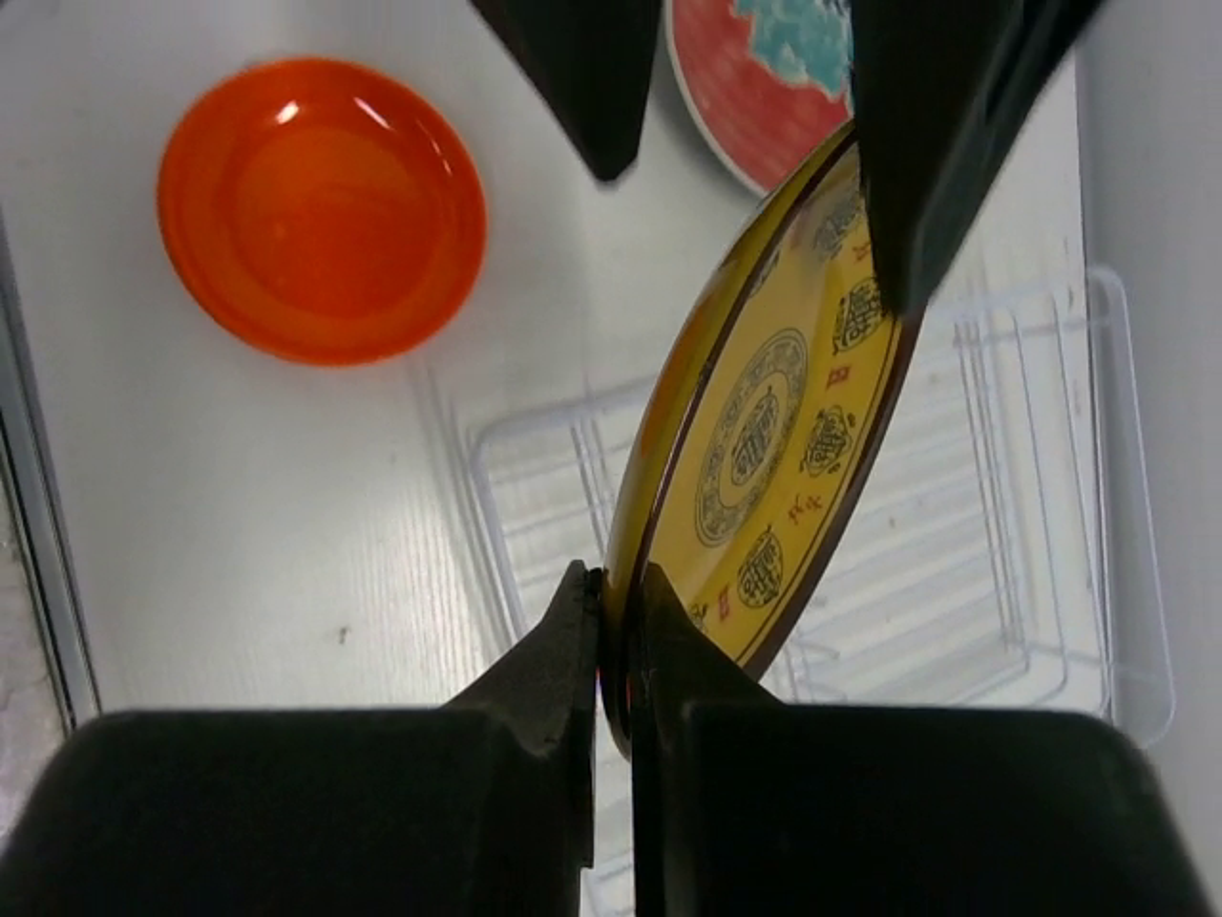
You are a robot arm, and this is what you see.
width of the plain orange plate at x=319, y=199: 0.154 meters
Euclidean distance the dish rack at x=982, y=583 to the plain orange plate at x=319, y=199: 0.522 meters
